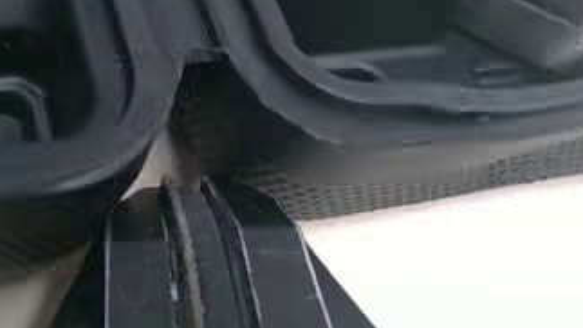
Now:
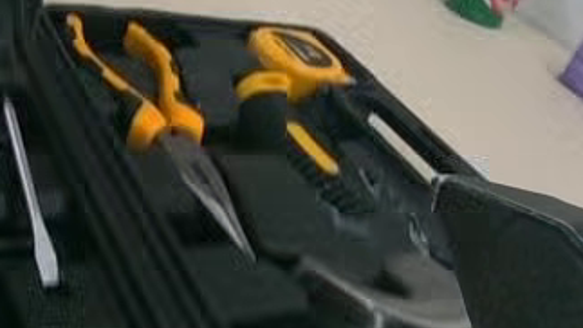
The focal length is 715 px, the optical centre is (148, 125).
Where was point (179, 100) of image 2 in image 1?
out of view
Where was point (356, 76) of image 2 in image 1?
out of view
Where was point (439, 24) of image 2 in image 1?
out of view
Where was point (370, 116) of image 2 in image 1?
out of view
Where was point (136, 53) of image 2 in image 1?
out of view
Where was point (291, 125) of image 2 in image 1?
out of view
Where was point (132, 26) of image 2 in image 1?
out of view
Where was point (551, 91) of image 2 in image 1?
out of view
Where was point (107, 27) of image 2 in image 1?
out of view
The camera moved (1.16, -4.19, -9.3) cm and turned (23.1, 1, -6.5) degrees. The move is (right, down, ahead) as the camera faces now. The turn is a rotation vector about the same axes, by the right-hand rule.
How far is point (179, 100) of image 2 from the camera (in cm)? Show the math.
Match in image 1: out of view, so can't triangulate
Estimated depth ≈ 31.6 cm
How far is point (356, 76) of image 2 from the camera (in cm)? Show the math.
Match in image 1: out of view, so can't triangulate
Estimated depth ≈ 39.0 cm
